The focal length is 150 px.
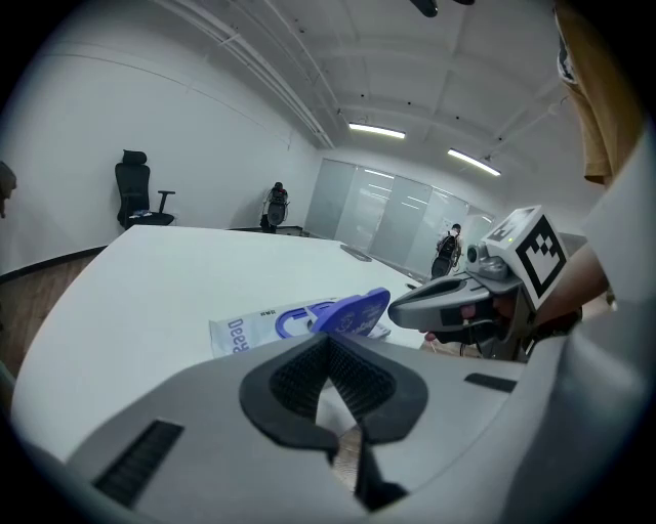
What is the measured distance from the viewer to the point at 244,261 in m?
0.325

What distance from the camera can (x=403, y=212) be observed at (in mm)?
3785

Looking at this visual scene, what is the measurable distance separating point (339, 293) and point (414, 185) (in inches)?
174.81

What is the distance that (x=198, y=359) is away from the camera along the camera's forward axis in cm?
10.6

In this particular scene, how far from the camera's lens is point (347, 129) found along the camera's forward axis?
12.276ft

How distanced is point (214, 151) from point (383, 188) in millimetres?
3850

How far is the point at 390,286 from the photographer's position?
17.29 inches

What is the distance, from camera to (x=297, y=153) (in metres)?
3.410

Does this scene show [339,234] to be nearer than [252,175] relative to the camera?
No

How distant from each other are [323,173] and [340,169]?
545mm

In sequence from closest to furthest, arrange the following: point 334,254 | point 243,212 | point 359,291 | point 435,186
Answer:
point 359,291
point 334,254
point 243,212
point 435,186

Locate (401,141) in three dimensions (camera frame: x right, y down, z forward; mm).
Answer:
(2042, -3218, 3390)

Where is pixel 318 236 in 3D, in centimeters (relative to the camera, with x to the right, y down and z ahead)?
(-25.8, -68.4, 474.0)

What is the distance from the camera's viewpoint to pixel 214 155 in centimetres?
174.6

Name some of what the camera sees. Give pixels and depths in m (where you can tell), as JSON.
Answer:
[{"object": "pack", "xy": [252, 331], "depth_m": 0.142}, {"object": "lid", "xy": [355, 311]}]

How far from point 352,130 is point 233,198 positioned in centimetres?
372.4

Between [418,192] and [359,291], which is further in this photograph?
[418,192]

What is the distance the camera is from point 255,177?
267.4 centimetres
